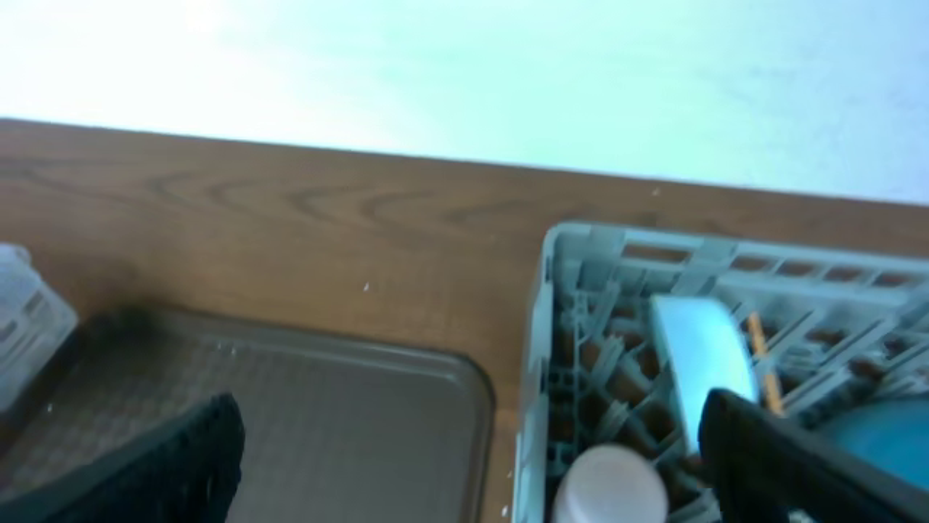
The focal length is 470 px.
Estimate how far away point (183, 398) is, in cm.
42.2
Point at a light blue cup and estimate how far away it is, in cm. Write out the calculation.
Position in the image: (700, 342)
Edges: (671, 375), (748, 353)
Apparent size = √((748 - 671)² + (375 - 353)²) = 80 px
True size ≈ 5.4 cm
Distance = focal length · true size / apparent size = 470 · 5.4 / 80 = 31.7 cm
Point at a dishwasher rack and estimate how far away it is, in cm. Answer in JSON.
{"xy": [539, 349], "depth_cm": 34.5}
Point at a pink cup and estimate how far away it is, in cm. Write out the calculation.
Position in the image: (617, 487)
Edges: (561, 483), (662, 483)
Apparent size = 662 - 561 = 101 px
True size ≈ 5.9 cm
Distance = focal length · true size / apparent size = 470 · 5.9 / 101 = 27.5 cm
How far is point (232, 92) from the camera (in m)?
0.605
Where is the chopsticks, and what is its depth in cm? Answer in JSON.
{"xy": [770, 385], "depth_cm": 40.2}
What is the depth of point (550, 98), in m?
0.541
